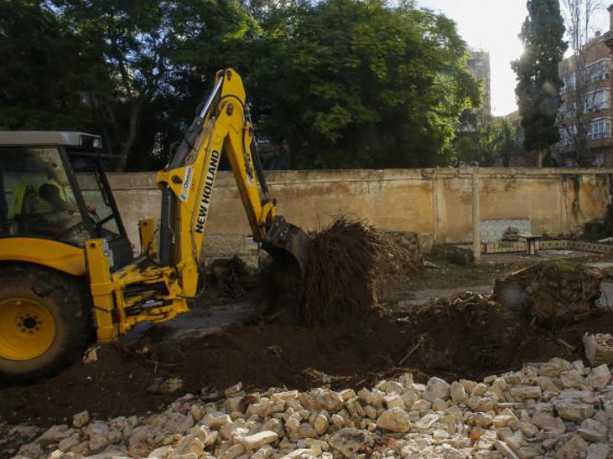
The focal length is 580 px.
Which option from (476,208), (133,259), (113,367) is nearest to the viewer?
(113,367)

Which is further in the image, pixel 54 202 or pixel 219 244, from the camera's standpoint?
pixel 219 244

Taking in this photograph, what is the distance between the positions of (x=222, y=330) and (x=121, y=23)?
51.3ft

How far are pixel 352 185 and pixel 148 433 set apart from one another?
1032 centimetres

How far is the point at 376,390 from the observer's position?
4.60 m

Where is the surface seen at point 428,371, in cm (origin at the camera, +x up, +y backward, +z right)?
(-139, -553, 120)

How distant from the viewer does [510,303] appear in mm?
6368

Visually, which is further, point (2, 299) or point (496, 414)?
point (2, 299)

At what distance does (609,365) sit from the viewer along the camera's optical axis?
5044mm

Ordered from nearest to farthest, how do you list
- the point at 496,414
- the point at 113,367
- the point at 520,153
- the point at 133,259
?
the point at 496,414, the point at 113,367, the point at 133,259, the point at 520,153

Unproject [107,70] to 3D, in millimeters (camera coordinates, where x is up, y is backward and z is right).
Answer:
(4996, -19343, -6123)

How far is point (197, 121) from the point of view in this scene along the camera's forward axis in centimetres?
632

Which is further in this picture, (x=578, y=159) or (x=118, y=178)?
(x=578, y=159)

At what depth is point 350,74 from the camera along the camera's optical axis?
707 inches

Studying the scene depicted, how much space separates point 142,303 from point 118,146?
1780cm

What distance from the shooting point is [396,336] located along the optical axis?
20.0 ft

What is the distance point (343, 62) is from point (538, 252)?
798cm

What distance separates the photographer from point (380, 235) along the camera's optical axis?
7057 millimetres

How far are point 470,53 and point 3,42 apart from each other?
49.9 ft

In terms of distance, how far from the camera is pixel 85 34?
19.3 meters

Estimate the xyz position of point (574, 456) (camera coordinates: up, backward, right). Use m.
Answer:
(-1.51, -3.59, 1.76)

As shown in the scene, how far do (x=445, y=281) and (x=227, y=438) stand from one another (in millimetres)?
7714

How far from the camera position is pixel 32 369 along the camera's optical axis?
5854 mm
